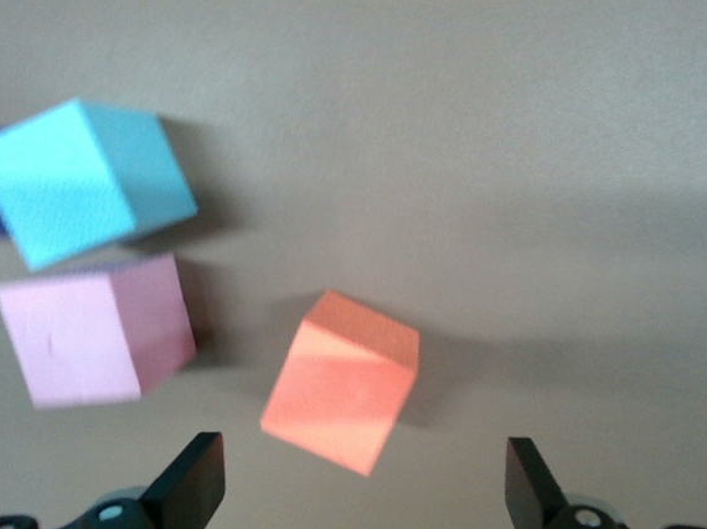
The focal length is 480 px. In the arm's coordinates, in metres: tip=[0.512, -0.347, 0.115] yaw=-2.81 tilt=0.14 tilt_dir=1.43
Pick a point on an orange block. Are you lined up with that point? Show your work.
Orange block: pixel (349, 371)
Where the gripper would land: (382, 381)
Error right in the image ~ -0.016 m
Error up in the image ~ 0.006 m
Image right, in the arm's axes = (cos(yaw), sin(yaw)) = (cos(-2.81), sin(-2.81)) = (-0.946, -0.326)
Image up, in the arm's axes = (-sin(yaw), cos(yaw)) = (0.326, -0.946)
Move = error right * image right + error up * image up = -0.016 * (-0.946, -0.326) + 0.006 * (0.326, -0.946) = (0.017, 0.000) m
New position = tip + move = (0.512, -0.347) + (0.017, 0.000) = (0.529, -0.347) m
Length of the move = sqrt(0.017**2 + 0.000**2) = 0.017 m
Lined up (within 0.02 m)? 0.017 < 0.02, so yes
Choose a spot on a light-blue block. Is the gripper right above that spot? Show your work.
Light-blue block: pixel (89, 176)
Where the gripper would land: (382, 381)
Error right in the image ~ -0.128 m
Error up in the image ~ 0.099 m
Image right, in the arm's axes = (cos(yaw), sin(yaw)) = (cos(-2.81), sin(-2.81)) = (-0.946, -0.326)
Image up, in the arm's axes = (-sin(yaw), cos(yaw)) = (0.326, -0.946)
Move = error right * image right + error up * image up = -0.128 * (-0.946, -0.326) + 0.099 * (0.326, -0.946) = (0.153, -0.052) m
New position = tip + move = (0.512, -0.347) + (0.153, -0.052) = (0.665, -0.399) m
Length of the move = sqrt(0.153**2 + (-0.052)**2) = 0.162 m
Lined up (within 0.02 m)? 0.162 >= 0.02, so no
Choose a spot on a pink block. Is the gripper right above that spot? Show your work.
Pink block: pixel (101, 336)
Where the gripper would land: (382, 381)
Error right in the image ~ -0.138 m
Error up in the image ~ 0.022 m
Image right, in the arm's axes = (cos(yaw), sin(yaw)) = (cos(-2.81), sin(-2.81)) = (-0.946, -0.326)
Image up, in the arm's axes = (-sin(yaw), cos(yaw)) = (0.326, -0.946)
Move = error right * image right + error up * image up = -0.138 * (-0.946, -0.326) + 0.022 * (0.326, -0.946) = (0.138, 0.024) m
New position = tip + move = (0.512, -0.347) + (0.138, 0.024) = (0.650, -0.323) m
Length of the move = sqrt(0.138**2 + 0.024**2) = 0.140 m
Lined up (within 0.02 m)? 0.140 >= 0.02, so no
